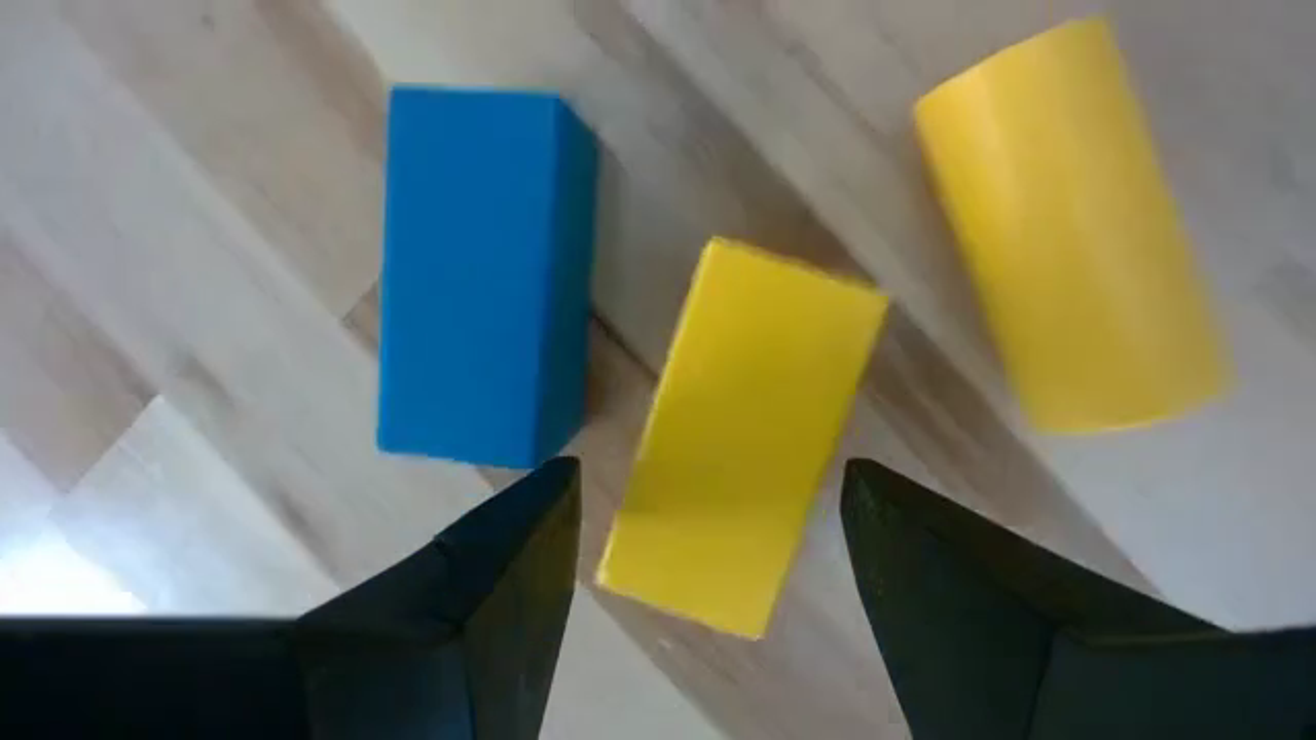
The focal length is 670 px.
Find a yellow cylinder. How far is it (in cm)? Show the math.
Pixel: (1070, 223)
Opposite edges: (1001, 51), (1141, 426)
Size in pixels = √((1141 - 1001)² + (426 - 51)²) = 400 px
Actual size ≈ 5.9 cm
Distance from the camera = focal length × actual size / size in pixels = 670 × 5.9 / 400 = 9.9 cm
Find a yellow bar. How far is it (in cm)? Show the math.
Pixel: (737, 430)
Opposite edges: (676, 616), (802, 264)
Size in pixels = √((802 - 676)² + (616 - 264)²) = 374 px
Actual size ≈ 6.0 cm
Distance from the camera = focal length × actual size / size in pixels = 670 × 6.0 / 374 = 10.7 cm
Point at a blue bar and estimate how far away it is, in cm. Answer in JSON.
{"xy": [482, 303], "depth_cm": 10.6}
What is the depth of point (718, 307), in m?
0.102
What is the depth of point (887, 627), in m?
0.092
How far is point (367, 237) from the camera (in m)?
0.138
